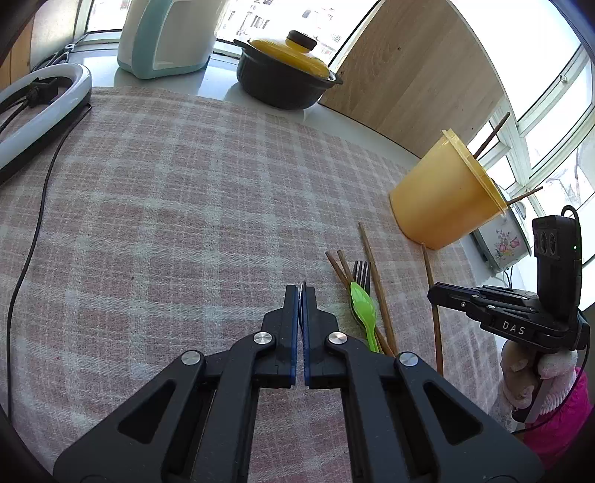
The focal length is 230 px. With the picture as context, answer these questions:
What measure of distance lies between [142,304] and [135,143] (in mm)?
147

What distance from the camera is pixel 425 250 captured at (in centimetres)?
30.6

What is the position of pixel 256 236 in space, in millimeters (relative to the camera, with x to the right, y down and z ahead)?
(-33, 2, 179)

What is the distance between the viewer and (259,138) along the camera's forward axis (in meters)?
0.248

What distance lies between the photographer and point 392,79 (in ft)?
1.271

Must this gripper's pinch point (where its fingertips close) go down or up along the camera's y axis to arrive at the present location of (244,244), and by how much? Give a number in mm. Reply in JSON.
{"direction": "up", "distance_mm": 27}

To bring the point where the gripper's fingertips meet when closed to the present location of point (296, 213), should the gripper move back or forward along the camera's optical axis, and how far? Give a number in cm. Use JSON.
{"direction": "forward", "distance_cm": 8.3}

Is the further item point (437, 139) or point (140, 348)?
point (437, 139)

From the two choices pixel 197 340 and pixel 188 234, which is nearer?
pixel 197 340

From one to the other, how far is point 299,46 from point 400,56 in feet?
0.820

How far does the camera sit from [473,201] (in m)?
0.213

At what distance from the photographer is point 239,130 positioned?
0.784 ft

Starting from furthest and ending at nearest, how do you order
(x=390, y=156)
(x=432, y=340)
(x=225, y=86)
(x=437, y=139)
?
(x=437, y=139)
(x=390, y=156)
(x=225, y=86)
(x=432, y=340)

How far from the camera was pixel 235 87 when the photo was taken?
0.986 ft

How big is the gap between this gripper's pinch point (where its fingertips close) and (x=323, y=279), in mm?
62

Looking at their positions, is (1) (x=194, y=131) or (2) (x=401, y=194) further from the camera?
(2) (x=401, y=194)

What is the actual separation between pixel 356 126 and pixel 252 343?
490 millimetres

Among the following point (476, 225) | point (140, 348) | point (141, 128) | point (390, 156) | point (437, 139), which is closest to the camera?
point (140, 348)

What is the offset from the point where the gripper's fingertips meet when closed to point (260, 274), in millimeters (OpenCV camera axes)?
(-27, -6, 33)

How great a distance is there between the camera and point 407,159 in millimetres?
519

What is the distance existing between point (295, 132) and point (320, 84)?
89 mm

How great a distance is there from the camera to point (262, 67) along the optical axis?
0.831ft

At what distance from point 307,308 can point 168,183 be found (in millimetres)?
146

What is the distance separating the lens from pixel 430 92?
16.45 inches

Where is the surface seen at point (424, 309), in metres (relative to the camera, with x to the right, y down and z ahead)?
(0.153, 0.091, 0.237)

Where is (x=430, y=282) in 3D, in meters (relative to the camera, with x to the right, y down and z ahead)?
(0.183, 0.066, 0.272)

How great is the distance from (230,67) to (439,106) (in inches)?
20.57
